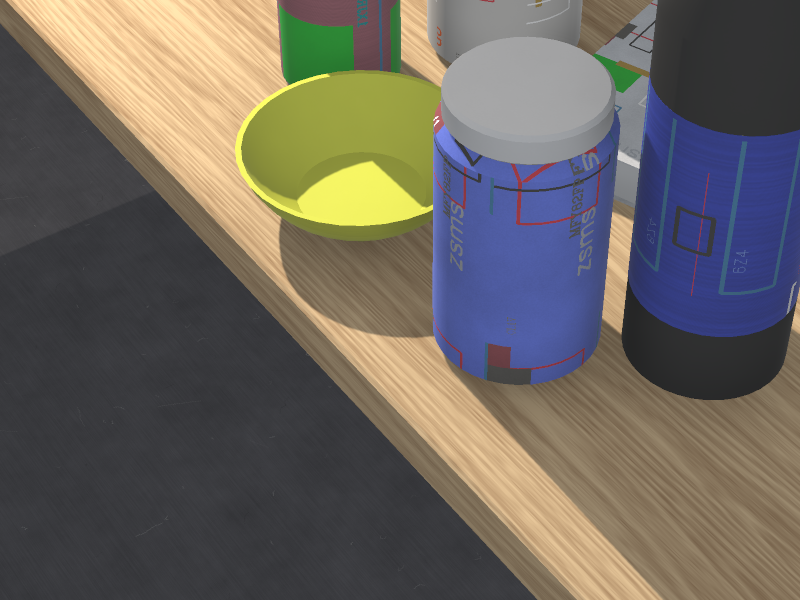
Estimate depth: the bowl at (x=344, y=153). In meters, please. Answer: 0.915
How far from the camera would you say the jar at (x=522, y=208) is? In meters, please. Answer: 0.720
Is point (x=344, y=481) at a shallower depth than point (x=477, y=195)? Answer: Nope.
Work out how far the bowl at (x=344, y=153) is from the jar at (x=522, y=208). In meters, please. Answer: 0.215
